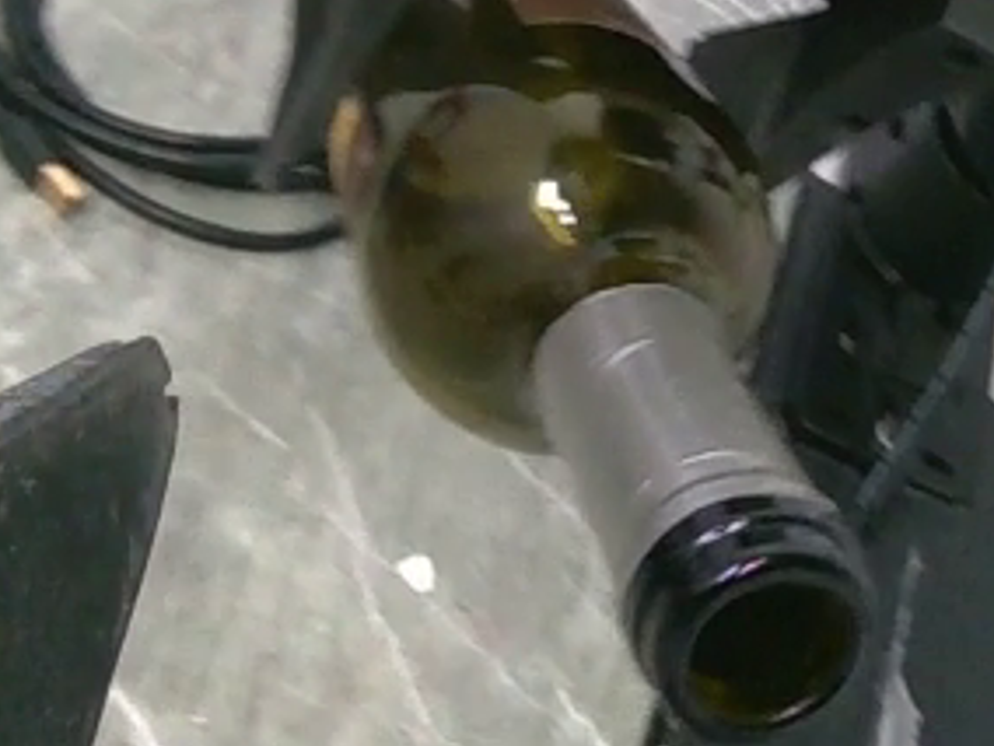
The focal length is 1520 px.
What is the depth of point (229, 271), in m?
0.44
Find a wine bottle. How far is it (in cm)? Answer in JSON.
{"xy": [540, 162], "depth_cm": 24.3}
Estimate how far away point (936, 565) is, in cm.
47.2
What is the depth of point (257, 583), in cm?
38.8
